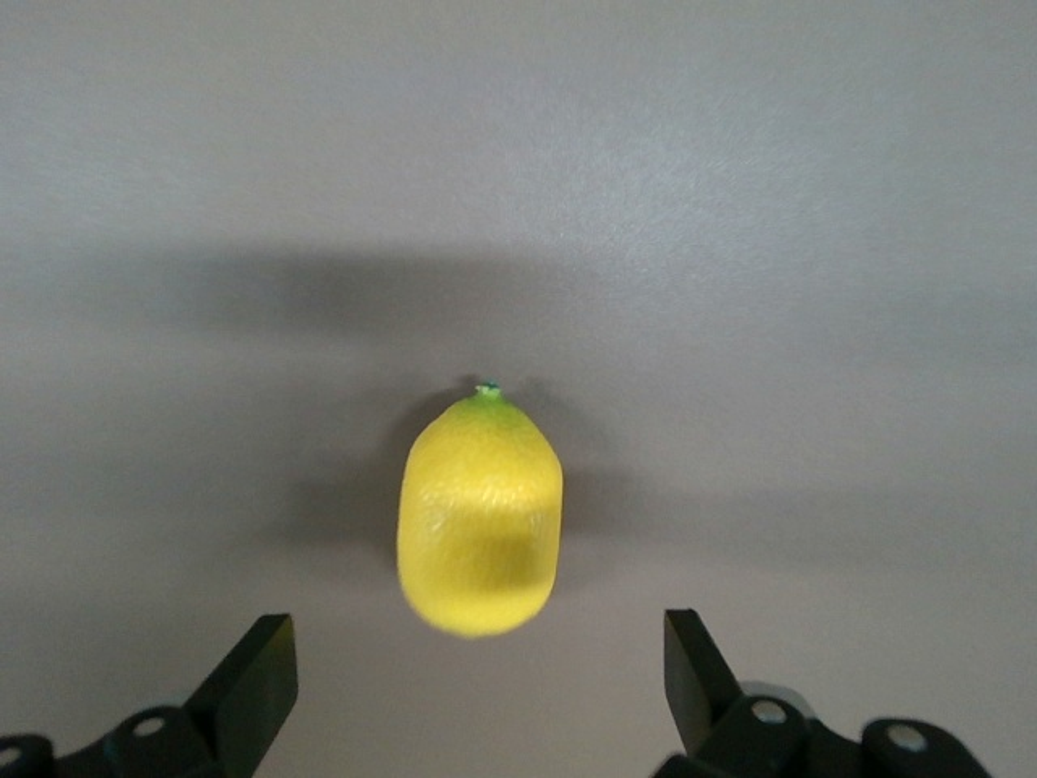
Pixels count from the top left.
Determine the physical width of the lemon. Reply in plain English.
Answer:
Edge to edge, the lemon spans 5.5 cm.
Tell me the actual length of the lemon. Reply in plain English.
Answer:
A ruler laid along the lemon would read about 9.3 cm.
